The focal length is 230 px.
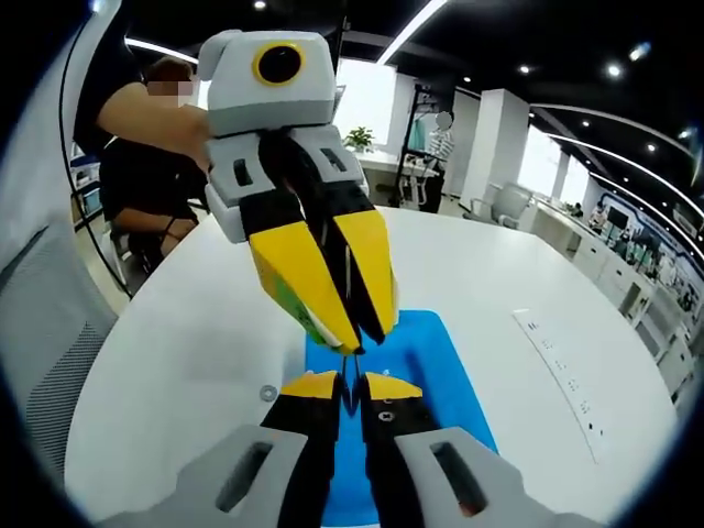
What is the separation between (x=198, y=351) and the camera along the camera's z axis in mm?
185

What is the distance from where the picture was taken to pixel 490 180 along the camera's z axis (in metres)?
3.295

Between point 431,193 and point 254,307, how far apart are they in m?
2.381

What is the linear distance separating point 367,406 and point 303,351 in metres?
0.151

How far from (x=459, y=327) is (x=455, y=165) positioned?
477.1cm

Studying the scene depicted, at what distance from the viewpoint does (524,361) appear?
0.728 ft

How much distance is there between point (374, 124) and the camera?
12.030ft

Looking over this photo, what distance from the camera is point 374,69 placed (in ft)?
10.075

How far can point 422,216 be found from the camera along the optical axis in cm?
64.4

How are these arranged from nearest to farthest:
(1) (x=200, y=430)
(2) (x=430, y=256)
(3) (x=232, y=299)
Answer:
(1) (x=200, y=430), (3) (x=232, y=299), (2) (x=430, y=256)

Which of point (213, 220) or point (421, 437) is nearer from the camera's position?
point (421, 437)

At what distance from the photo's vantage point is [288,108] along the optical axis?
0.105 meters

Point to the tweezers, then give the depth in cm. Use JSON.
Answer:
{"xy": [349, 271], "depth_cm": 8.1}

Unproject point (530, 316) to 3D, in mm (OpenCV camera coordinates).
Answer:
(301, 81, 303)

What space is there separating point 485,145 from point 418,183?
2420 mm

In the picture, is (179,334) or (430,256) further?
(430,256)

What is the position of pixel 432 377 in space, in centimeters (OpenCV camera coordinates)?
(7.3, 10.0, 18.7)

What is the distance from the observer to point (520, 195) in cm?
190.4
